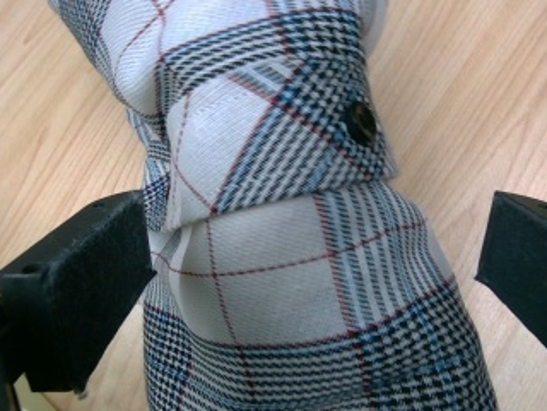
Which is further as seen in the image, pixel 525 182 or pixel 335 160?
pixel 525 182

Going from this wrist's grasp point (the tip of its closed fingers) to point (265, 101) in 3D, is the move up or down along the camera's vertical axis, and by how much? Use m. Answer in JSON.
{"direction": "up", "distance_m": 0.032}

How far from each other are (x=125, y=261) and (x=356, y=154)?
6.0cm

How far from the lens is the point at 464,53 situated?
18.5cm

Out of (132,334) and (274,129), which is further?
(132,334)

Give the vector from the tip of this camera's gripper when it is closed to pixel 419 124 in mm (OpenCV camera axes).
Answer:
(59, -48, 68)

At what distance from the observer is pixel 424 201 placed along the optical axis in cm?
17.2

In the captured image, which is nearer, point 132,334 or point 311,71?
point 311,71

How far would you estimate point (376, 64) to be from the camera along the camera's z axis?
0.194m

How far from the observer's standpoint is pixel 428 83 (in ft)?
0.608

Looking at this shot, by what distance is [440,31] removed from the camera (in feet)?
0.627

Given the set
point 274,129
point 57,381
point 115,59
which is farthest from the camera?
point 115,59

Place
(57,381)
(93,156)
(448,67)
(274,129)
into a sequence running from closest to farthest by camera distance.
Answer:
(57,381), (274,129), (448,67), (93,156)

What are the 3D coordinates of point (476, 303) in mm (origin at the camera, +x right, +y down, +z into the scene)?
(88, 43, 158)

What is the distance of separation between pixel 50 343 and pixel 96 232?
2.1 centimetres

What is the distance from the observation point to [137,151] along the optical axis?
0.215 meters

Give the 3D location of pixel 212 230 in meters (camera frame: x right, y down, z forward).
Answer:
(-0.015, 0.006, 0.092)

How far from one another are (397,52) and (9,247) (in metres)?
0.244

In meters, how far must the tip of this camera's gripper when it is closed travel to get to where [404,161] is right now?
0.087

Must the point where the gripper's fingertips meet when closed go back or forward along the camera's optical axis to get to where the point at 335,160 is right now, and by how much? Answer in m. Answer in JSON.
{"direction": "back", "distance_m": 0.024}

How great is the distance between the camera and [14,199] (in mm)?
226

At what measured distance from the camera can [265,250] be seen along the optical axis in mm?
89

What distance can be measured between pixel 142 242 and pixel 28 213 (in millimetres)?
169

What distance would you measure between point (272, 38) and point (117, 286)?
0.069 m

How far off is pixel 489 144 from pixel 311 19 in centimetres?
12.4

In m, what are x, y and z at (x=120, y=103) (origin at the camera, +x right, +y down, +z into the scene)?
(-0.093, -0.062, 0.227)

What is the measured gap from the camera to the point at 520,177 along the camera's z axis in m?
0.166
